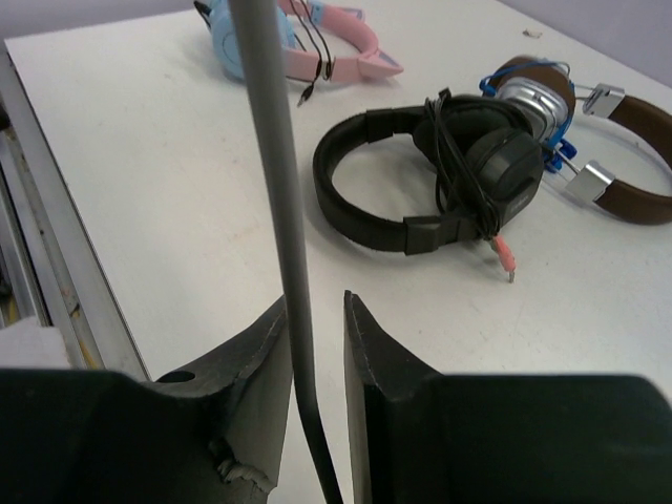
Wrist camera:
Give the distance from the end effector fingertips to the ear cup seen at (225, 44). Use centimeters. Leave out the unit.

37.4

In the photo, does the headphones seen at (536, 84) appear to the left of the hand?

No.

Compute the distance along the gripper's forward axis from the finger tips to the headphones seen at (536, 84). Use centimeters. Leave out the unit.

27.0

